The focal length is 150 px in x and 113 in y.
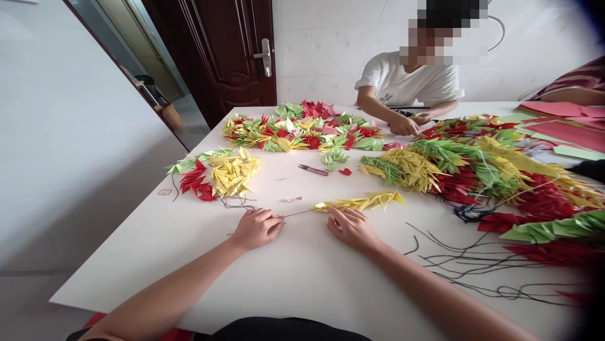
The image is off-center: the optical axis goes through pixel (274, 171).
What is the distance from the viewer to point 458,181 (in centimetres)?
37.9

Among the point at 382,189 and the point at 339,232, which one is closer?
the point at 339,232

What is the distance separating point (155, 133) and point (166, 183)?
855mm

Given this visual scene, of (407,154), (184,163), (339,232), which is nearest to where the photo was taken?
(339,232)

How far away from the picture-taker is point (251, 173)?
1.623 feet

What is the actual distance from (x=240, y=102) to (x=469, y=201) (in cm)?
200.8

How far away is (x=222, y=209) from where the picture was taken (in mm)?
412

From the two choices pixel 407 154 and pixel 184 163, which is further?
pixel 184 163

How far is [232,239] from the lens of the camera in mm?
311

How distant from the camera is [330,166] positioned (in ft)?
1.619

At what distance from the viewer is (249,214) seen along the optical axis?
13.89 inches

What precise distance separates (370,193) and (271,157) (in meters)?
0.351

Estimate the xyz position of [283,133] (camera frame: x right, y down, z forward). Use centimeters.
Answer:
(3.9, -20.6, 61.3)

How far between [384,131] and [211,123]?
6.780ft

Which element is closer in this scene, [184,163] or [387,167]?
[387,167]

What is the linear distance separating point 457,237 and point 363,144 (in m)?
0.428

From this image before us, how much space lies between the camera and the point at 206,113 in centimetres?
192.1

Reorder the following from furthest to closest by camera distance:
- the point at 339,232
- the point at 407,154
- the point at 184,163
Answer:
the point at 184,163
the point at 407,154
the point at 339,232

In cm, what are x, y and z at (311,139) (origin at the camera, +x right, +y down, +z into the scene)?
(14.8, -16.7, 59.1)

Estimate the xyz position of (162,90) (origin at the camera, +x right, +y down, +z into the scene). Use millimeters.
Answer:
(-2528, -2428, 3388)

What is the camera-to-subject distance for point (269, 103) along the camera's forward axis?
69.36 inches

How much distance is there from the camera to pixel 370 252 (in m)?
0.285

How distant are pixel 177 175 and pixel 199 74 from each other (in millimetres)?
1698
